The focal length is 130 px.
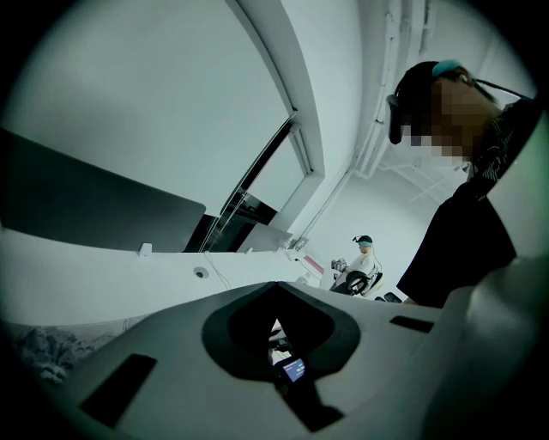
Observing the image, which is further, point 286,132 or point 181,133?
point 286,132

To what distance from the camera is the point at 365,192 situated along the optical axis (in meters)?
2.281

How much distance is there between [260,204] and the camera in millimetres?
1305

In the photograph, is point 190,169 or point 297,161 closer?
point 190,169

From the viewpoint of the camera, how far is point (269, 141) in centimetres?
71.3

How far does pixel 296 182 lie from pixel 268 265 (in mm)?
934

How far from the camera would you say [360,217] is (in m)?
2.261

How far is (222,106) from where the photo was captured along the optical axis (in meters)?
0.408

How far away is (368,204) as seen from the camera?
223.6cm

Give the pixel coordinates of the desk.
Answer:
(104, 271)

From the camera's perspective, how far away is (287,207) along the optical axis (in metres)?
1.490

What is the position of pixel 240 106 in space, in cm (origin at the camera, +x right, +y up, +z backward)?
(-14.8, 50.7, -45.8)

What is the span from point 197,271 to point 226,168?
0.506m

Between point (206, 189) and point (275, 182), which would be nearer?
point (206, 189)

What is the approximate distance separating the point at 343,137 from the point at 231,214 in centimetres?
137.8

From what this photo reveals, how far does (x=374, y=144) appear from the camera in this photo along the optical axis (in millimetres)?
1469

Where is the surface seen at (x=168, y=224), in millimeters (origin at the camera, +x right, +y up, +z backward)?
(-351, -15, -364)

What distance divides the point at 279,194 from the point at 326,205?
1432 millimetres
